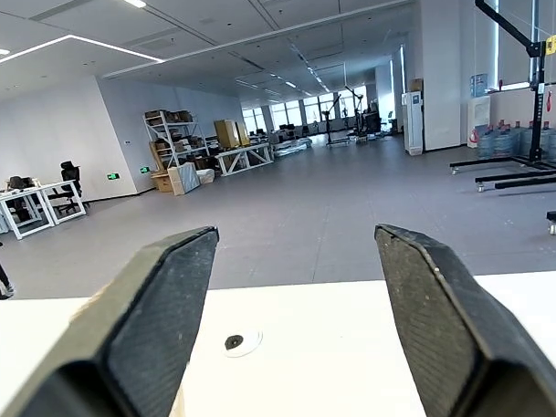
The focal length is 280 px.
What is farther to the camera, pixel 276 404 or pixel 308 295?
pixel 308 295

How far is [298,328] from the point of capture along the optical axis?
1.304ft

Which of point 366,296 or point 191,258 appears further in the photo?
point 366,296

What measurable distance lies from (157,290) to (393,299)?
6.7 cm

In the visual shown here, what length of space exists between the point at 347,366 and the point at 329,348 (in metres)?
0.036

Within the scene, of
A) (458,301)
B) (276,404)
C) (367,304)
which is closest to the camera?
(458,301)

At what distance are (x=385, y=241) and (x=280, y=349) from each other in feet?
1.079

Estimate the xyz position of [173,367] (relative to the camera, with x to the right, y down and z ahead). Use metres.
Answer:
(-0.026, 0.039, 0.068)

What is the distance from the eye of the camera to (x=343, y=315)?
0.403m

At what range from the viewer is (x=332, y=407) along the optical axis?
10.91 inches

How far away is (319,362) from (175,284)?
32.1cm

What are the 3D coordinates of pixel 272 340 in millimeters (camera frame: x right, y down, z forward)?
(-7, 187, 385)

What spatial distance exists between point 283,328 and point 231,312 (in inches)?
4.10

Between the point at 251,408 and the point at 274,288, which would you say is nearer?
the point at 251,408

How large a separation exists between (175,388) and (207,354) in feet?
1.186

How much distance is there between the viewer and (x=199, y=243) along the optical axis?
8.7cm

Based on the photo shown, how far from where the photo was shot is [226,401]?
31.0 centimetres

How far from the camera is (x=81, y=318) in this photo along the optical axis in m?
0.055

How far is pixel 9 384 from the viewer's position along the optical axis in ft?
1.328

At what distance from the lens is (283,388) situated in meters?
0.310

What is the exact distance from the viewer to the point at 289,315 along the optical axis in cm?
42.8

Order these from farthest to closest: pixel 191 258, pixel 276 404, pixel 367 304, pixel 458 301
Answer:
pixel 367 304 → pixel 276 404 → pixel 191 258 → pixel 458 301

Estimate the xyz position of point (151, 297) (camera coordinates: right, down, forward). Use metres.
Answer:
(-0.028, 0.020, 0.061)
